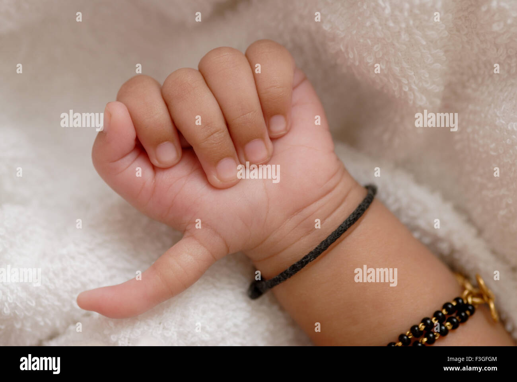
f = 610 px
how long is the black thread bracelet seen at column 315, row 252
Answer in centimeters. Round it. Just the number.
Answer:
4
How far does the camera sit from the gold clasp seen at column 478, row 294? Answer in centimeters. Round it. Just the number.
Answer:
14
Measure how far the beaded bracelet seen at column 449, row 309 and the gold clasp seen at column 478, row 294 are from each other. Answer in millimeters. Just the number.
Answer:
12
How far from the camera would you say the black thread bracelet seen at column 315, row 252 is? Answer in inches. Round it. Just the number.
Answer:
5
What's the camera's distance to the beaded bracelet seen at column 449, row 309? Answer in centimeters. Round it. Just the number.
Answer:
13
